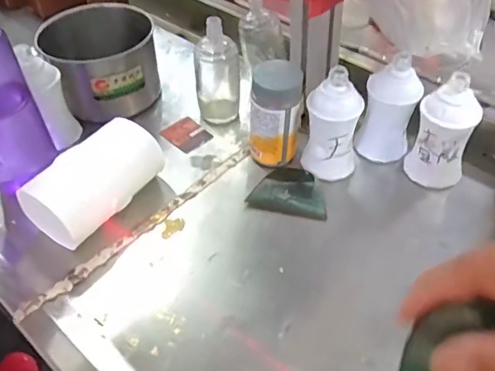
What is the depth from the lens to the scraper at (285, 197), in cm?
50.7
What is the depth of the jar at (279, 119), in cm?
51.2
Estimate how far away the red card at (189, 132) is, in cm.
58.7
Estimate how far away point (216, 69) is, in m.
0.554
